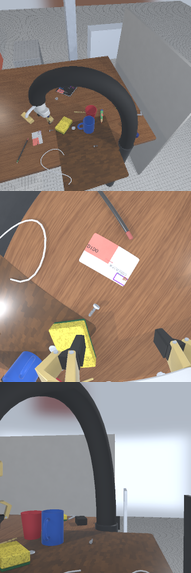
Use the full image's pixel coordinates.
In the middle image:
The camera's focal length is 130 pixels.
How far apart are the fingertips and the coin seen at (52, 348)? [inches]
7.2
With respect to the gripper, is the mug seen at (19, 366) located on the left or on the right?
left
How deep is the bolt seen at (94, 309) relative to the fingertips, in the gripper's pointing direction? [inches]
3.2
Please find the distance between the sponge seen at (67, 335) and the gripper's fingertips. [inches]
4.1
How far are the fingers' ends from the card? [inches]
4.9
What is the fingertip distance to the pen seen at (116, 215)? [inches]
7.1
For the bolt seen at (94, 309), what's the left/right correction for the gripper? [inches]
left by 1.3
Based on the wrist camera, what up or down move of the end effector aligns it with the bolt seen at (94, 309)? [inches]
up by 0.2
